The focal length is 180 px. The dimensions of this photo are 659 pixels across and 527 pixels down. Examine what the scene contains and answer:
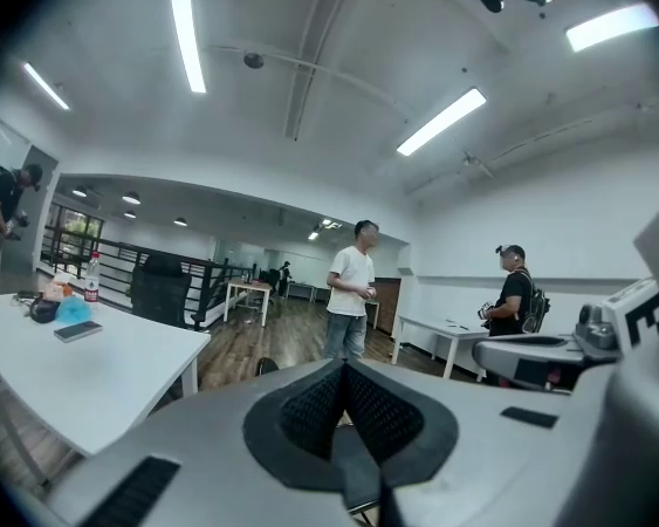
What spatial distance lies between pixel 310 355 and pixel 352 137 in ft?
11.620

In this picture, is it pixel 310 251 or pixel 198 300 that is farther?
pixel 310 251

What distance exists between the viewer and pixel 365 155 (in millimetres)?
3023

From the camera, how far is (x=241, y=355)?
1.919 meters

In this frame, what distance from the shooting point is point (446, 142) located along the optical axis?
2027 mm

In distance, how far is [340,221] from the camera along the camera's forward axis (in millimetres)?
3202

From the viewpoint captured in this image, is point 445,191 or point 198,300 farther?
point 445,191

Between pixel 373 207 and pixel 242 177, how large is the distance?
2415 millimetres

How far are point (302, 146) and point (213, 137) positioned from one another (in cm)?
161.2

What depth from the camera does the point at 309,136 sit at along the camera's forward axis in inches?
111.53

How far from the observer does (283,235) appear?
6025 millimetres

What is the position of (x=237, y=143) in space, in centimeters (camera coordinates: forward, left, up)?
(262.0, 163.4, 209.9)

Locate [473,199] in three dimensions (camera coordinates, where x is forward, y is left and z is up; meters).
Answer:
(2.367, -2.399, 1.113)

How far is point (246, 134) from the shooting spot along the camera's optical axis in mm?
2649

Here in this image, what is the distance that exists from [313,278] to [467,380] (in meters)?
5.220

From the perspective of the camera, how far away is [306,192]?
9.696ft

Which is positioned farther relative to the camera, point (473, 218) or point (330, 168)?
point (330, 168)

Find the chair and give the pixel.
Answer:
[267,369]
